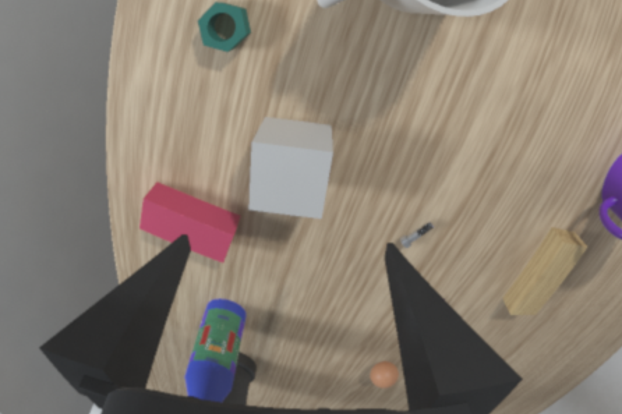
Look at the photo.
> The distance from the gripper fingertips to the bolt at (414, 234) is what in inches?
6.6 in.
> Checking alignment with the block at (190, 218): does the arm go left or right?
Left.
> Determine whether the cube at (290, 167) or the nut at (211, 32) is closer to the gripper's fingertip.
The cube.
> how far is the bottle at (215, 350) away from the gripper tips
Give it in inches.
8.2 in.
